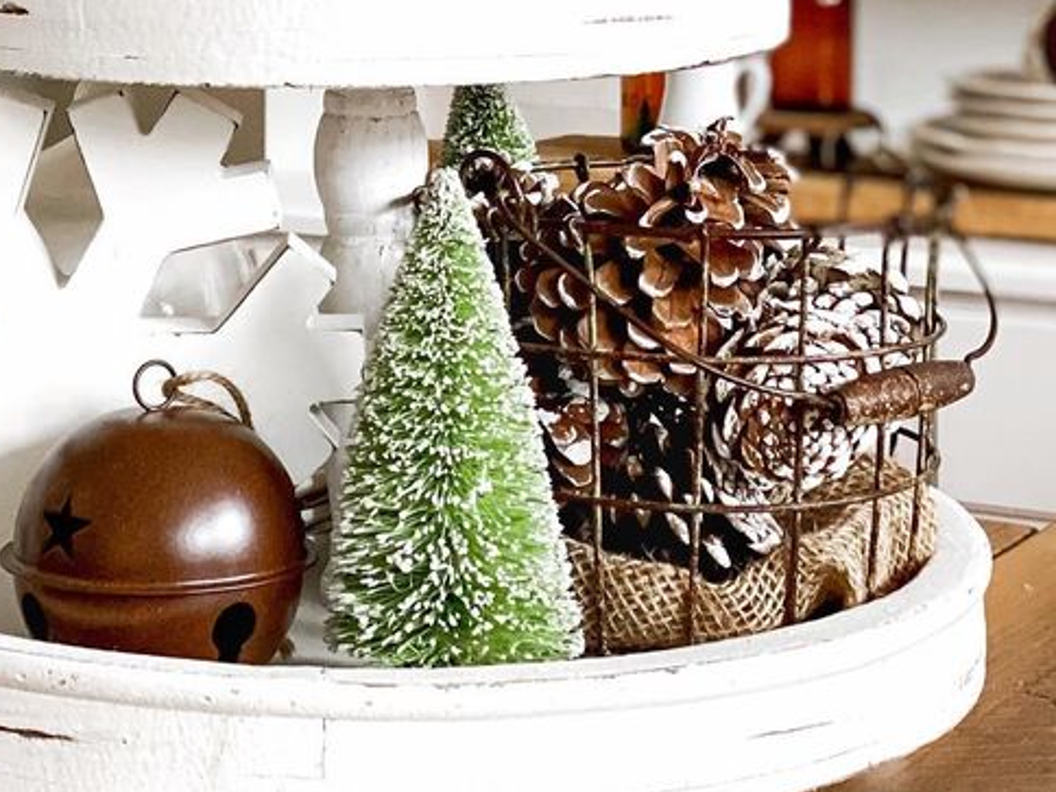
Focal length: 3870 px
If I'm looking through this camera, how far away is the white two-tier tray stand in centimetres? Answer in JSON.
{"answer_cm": 110.4}
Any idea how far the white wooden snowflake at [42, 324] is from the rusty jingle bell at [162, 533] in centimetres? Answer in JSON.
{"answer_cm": 11.5}
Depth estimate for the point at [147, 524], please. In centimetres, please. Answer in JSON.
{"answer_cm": 114.3}
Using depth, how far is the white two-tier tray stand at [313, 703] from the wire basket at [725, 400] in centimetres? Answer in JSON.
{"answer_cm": 17.1}
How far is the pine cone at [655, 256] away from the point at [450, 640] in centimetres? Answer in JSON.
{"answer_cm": 13.8}
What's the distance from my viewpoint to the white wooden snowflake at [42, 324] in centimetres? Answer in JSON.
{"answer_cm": 123.5}
